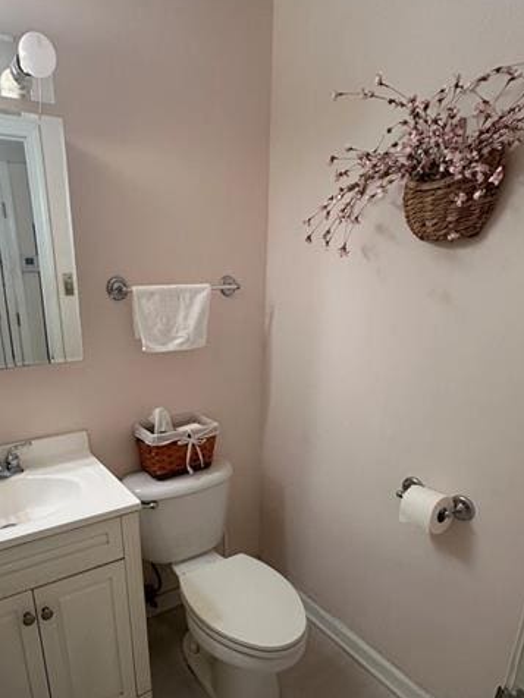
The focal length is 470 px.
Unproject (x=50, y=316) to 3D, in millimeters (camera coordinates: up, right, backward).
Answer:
(96, -669, -1429)

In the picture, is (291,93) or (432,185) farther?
(291,93)

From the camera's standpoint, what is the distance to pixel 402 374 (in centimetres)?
151

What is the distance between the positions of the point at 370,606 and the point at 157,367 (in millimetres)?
1189

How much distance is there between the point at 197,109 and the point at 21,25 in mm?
561

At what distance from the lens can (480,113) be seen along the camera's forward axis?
48.6 inches

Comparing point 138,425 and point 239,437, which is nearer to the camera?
point 138,425

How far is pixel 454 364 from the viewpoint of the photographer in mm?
1381

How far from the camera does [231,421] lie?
6.39 feet

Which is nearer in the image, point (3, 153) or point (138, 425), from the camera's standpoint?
point (3, 153)

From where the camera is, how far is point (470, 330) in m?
1.35

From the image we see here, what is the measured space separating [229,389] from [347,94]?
3.41ft

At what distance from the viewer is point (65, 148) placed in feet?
4.73

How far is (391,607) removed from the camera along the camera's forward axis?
1.58 meters

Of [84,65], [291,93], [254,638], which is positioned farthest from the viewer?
[291,93]

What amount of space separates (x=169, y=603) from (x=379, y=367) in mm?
1341

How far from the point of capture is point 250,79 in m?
1.82

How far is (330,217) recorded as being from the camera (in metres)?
1.68

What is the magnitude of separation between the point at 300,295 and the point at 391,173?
57cm

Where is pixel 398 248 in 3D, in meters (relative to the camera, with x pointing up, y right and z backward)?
(0.27, 0.38, -1.50)

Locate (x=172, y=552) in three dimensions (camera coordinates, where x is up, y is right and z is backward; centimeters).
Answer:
(-73, -32, -154)

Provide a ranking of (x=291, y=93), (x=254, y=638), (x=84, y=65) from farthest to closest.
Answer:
(x=291, y=93) → (x=84, y=65) → (x=254, y=638)

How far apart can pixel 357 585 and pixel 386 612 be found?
0.14 m
